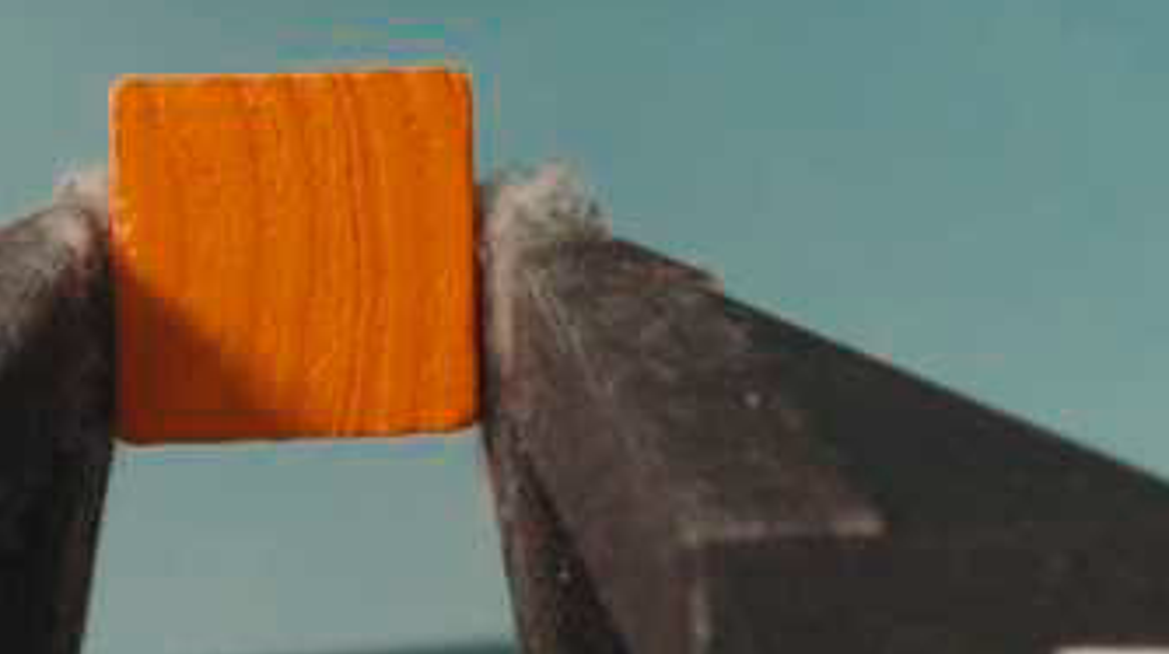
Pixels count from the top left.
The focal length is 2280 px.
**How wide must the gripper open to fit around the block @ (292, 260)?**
Close to 2.4 cm.

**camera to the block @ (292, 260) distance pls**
I'd say 14.9 cm.

